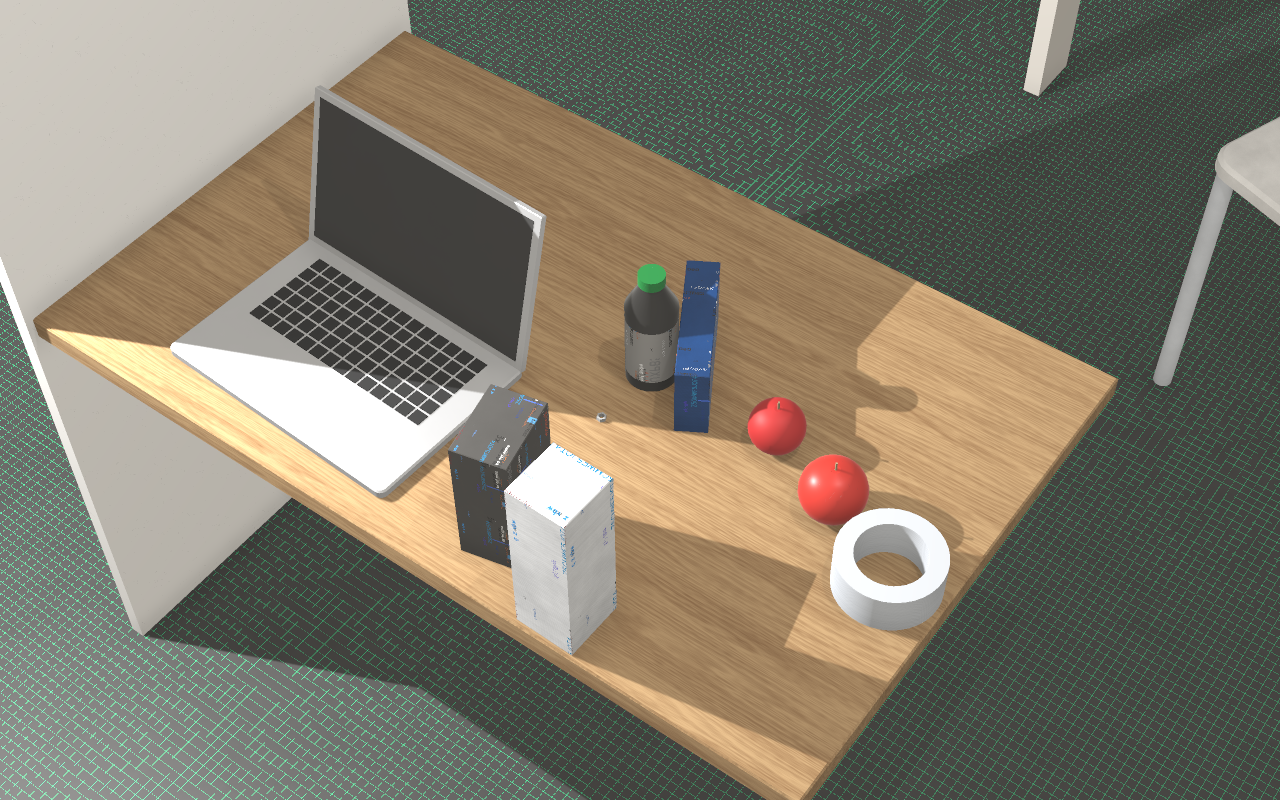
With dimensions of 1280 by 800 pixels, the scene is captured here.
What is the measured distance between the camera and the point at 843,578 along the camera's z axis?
181.9 cm

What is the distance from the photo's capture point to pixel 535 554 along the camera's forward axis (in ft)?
5.673

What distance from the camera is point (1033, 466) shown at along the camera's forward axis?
1.970 metres

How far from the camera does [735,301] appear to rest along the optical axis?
6.985 feet

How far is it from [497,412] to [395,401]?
0.245 meters

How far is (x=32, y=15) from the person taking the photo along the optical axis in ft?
6.260

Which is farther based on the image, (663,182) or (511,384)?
(663,182)

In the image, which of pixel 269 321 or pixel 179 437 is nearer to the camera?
pixel 269 321

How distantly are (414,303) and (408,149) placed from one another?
0.193 meters

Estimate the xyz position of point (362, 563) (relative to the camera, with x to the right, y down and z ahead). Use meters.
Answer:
(-0.400, 0.236, 2.676)

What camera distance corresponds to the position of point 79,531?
2716mm

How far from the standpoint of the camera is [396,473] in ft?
6.407

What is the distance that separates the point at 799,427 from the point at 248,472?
994mm

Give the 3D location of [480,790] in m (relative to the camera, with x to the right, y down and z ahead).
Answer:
(-0.209, 0.513, 2.438)

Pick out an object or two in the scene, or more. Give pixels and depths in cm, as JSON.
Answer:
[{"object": "laptop", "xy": [380, 304], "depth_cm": 211.1}, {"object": "bottle", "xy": [651, 331], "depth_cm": 196.7}]

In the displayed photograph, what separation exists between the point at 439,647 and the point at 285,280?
66.8 cm

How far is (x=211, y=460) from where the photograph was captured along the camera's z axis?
8.329 ft
